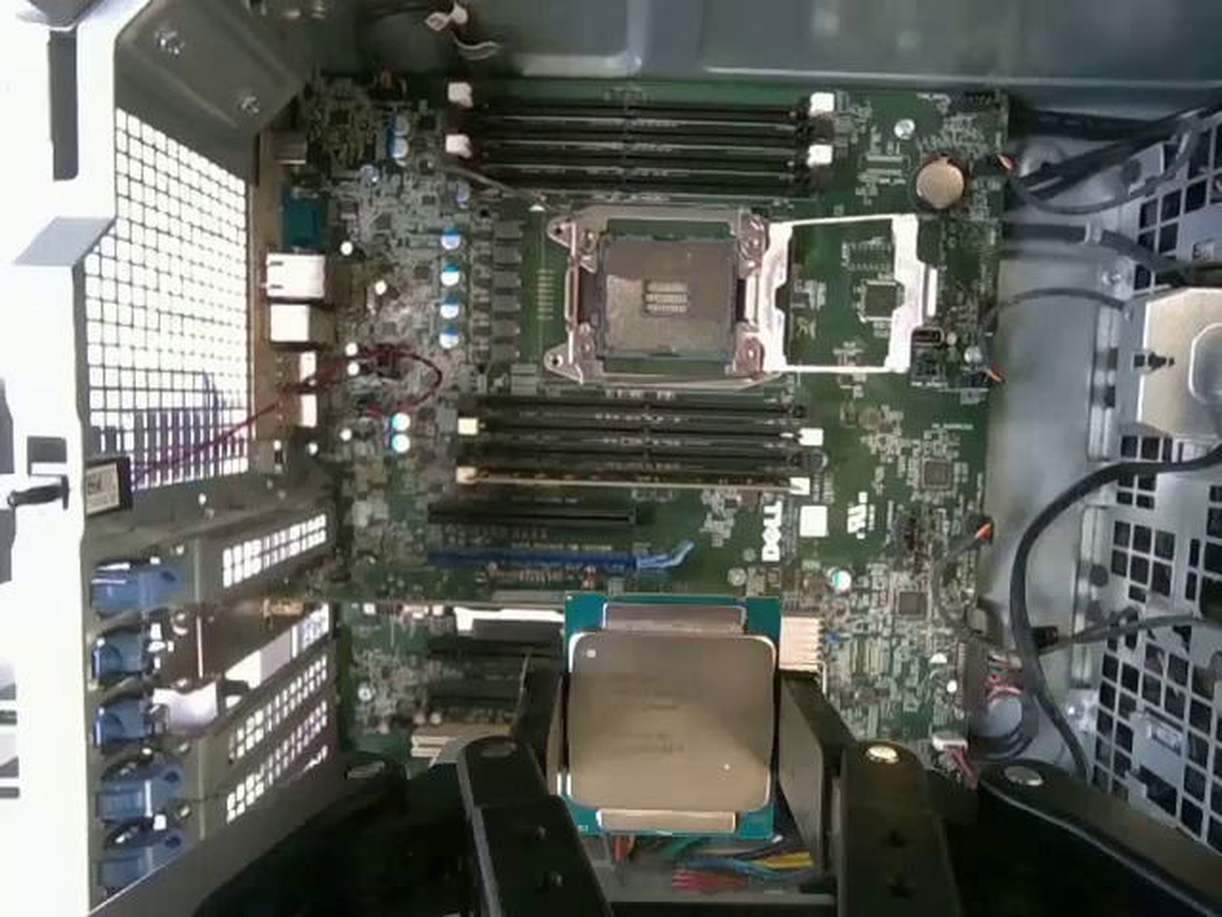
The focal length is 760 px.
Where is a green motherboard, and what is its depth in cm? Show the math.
Position in the image: (659, 323)
Edges: (323, 414), (984, 425)
Apparent size = √((984 − 323)² + (425 − 414)²) = 661 px
Physical size ≈ 29.0 cm
Distance from the camera = focal length × physical size ÷ apparent size = 760 × 29.0 ÷ 661 = 33.3 cm
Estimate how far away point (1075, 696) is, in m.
0.351
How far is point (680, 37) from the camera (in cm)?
28.5
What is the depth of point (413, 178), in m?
0.322
